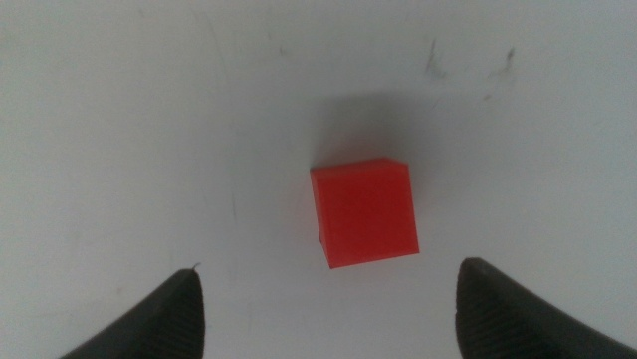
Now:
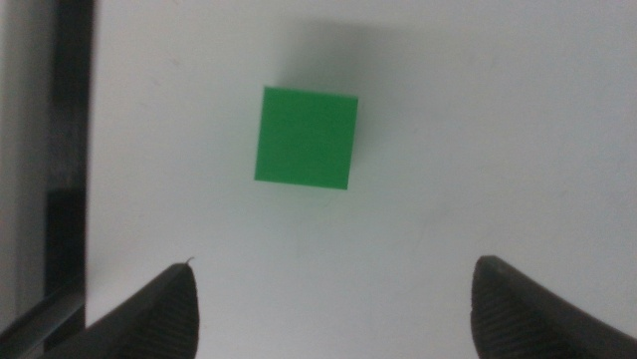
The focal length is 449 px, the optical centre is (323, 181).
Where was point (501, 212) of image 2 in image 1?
[66, 33]
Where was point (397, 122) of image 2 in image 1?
out of view
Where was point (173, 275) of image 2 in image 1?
on the gripper
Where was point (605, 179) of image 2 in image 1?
out of view
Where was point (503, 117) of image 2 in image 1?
out of view
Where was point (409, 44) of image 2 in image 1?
out of view
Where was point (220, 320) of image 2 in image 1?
out of view
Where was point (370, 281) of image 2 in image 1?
out of view
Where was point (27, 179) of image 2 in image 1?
out of view
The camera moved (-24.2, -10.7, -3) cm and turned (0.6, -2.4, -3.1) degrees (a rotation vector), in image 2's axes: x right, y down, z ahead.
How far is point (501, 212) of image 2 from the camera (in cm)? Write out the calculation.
Same point in image 1: (66, 33)
Lens distortion: small
Corrected for the turn = (66, 33) rotated by (-0.6, 2.4, 3.1) degrees = (99, 29)
Parallax in x = 99 - 501 = -402 px
Pixels from centre = 99 - 323 = -224 px
Depth = (focal length * move right - pixels from centre * move ahead) / parallax = (449 * (-24.2) - (-224) * (-3)) / (-402) = (-10865.8 - 672) / (-402) = -11537.8 / (-402) = 28.7 cm
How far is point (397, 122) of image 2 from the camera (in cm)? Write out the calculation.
Same point in image 1: out of view, so can't triangulate
Depth by eye ≈ 28.1 cm
